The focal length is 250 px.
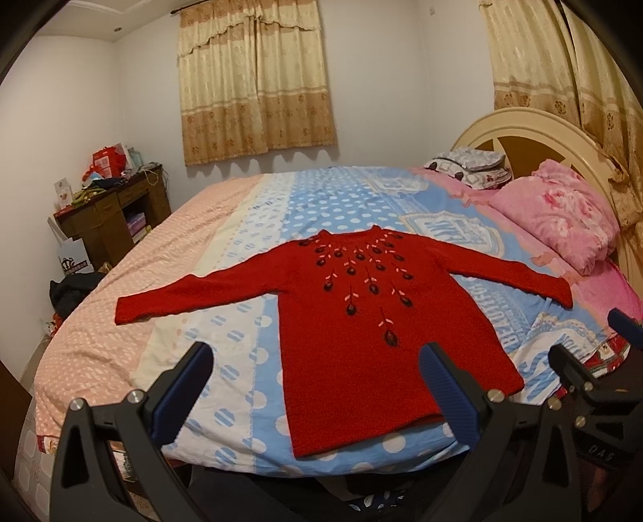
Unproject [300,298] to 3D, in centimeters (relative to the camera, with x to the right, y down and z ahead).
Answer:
(-2.4, 4.5, 44.6)

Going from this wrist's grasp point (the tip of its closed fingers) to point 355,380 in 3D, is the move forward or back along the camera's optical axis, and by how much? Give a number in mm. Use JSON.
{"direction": "forward", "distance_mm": 175}

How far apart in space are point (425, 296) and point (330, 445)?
302 millimetres

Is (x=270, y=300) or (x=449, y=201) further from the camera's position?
(x=449, y=201)

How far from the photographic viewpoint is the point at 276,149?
2105mm

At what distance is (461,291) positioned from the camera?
0.413m

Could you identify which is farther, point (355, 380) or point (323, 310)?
point (323, 310)

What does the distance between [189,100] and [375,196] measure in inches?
84.31

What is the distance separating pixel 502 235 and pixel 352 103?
1.987 m

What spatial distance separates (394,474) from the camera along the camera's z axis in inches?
10.00

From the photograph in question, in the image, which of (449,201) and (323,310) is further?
(449,201)

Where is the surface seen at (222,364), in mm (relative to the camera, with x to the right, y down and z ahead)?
(-141, 139, 341)

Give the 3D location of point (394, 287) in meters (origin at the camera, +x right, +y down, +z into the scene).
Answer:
(0.152, 0.026, 0.445)

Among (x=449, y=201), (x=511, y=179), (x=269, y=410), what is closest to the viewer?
(x=269, y=410)

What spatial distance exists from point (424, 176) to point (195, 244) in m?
1.265

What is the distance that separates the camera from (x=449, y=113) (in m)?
1.507

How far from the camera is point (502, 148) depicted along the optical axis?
3.432ft

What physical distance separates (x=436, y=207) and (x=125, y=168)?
2.692 m

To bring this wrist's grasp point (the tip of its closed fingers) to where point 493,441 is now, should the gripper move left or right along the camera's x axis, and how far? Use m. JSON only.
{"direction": "right", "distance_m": 0.050}

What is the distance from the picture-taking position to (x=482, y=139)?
47.28 inches

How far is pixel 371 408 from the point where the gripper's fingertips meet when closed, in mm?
211

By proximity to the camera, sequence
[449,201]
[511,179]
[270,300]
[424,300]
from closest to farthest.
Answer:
[424,300] → [270,300] → [449,201] → [511,179]

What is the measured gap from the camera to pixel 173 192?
2.287 meters

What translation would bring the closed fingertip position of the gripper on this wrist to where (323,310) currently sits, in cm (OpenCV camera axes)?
(1.6, 2.7, 28.7)

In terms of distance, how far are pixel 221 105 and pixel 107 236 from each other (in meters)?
1.535

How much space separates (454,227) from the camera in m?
0.667

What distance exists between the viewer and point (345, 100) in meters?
1.882
